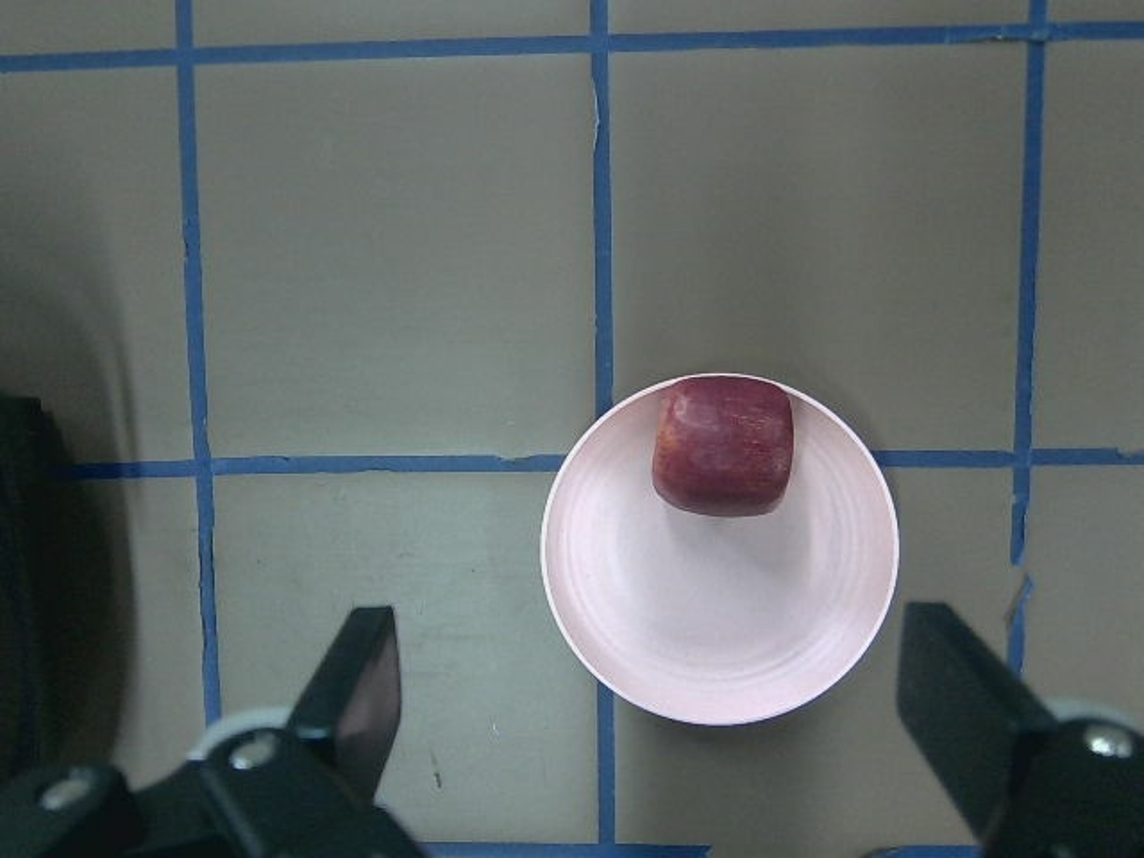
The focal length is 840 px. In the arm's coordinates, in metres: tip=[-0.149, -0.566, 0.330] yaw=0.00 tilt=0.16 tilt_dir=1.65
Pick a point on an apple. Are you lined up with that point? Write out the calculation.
Apple: at (724, 437)
Going straight down, the gripper lands at: (628, 468)
Error right in the image ≈ 0.046 m
Error up in the image ≈ 0.022 m
Image right, in the arm's axes = (cos(yaw), sin(yaw)) = (cos(0.00), sin(0.00)) = (1.000, 0.000)
Image up, in the arm's axes = (-sin(yaw), cos(yaw)) = (0.000, 1.000)
Move = error right × image right + error up × image up = 0.046 × (1.000, 0.000) + 0.022 × (0.000, 1.000) = (0.046, 0.022) m
Target = tip + move = (-0.149, -0.566) + (0.046, 0.022) = (-0.103, -0.544) m
Length of the move = √(0.046² + 0.022²) = 0.051 m
Lined up (within 0.02 m)? 0.051 ≥ 0.02, so no
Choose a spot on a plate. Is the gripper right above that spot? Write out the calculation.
Plate: at (712, 621)
Going straight down, the gripper lands at: (628, 468)
Error right in the image ≈ 0.047 m
Error up in the image ≈ -0.089 m
Image right, in the arm's axes = (cos(yaw), sin(yaw)) = (cos(0.00), sin(0.00)) = (1.000, 0.000)
Image up, in the arm's axes = (-sin(yaw), cos(yaw)) = (0.000, 1.000)
Move = error right × image right + error up × image up = 0.047 × (1.000, 0.000) + (-0.089) × (0.000, 1.000) = (0.047, -0.089) m
Target = tip + move = (-0.149, -0.566) + (0.047, -0.089) = (-0.102, -0.655) m
Length of the move = √(0.047² + (-0.089)²) = 0.101 m
Lined up (within 0.02 m)? 0.101 ≥ 0.02, so no
